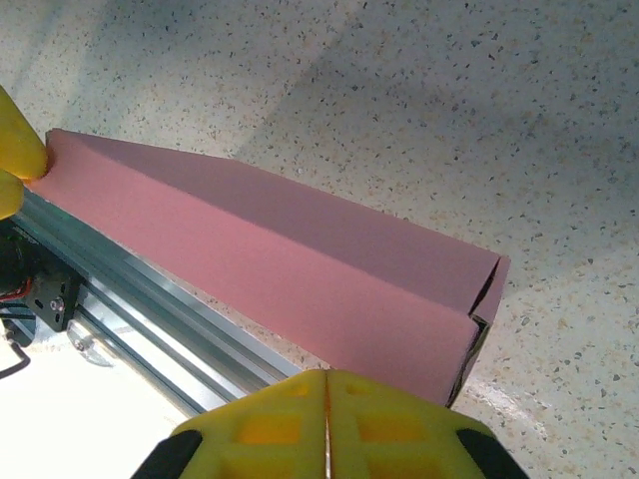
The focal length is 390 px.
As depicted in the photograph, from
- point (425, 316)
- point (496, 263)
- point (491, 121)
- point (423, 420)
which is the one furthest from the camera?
point (491, 121)

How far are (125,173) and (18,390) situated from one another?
489mm

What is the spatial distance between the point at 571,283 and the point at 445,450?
0.176m

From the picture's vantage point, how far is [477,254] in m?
0.184

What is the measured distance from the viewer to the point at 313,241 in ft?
0.396

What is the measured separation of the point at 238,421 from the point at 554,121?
0.204 meters

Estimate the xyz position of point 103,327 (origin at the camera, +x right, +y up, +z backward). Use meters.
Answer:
(-0.218, -0.084, -0.388)

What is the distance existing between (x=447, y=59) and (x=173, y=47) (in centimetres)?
21.7

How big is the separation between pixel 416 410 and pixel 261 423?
1.11 inches

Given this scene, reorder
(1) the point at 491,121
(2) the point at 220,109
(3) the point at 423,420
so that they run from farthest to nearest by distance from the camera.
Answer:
(2) the point at 220,109 → (1) the point at 491,121 → (3) the point at 423,420

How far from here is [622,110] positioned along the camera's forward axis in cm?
18.1

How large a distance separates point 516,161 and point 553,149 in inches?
0.69

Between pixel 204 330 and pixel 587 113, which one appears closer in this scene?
pixel 587 113

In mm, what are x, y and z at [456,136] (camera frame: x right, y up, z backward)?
(75, 59, -216)

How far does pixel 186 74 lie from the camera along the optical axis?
305 mm

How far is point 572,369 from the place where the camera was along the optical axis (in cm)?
19.8

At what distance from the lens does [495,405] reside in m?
0.217

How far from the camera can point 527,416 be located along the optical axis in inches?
8.26

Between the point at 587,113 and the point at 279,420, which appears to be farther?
the point at 587,113

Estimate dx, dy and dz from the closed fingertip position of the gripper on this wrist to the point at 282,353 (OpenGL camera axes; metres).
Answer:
(-0.030, -0.045, -0.190)

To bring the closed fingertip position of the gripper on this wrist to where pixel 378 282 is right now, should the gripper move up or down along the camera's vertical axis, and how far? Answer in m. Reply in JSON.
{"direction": "up", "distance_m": 0.024}

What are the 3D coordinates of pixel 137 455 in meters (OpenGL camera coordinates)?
(-0.177, -0.204, -0.372)

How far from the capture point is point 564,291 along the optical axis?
19.7 cm

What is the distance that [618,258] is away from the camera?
0.610 ft

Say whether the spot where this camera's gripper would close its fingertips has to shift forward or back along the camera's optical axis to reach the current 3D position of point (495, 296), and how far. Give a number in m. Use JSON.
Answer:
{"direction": "forward", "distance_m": 0.029}

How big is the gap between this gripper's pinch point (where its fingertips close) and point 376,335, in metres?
0.019

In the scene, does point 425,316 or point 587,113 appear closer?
point 425,316
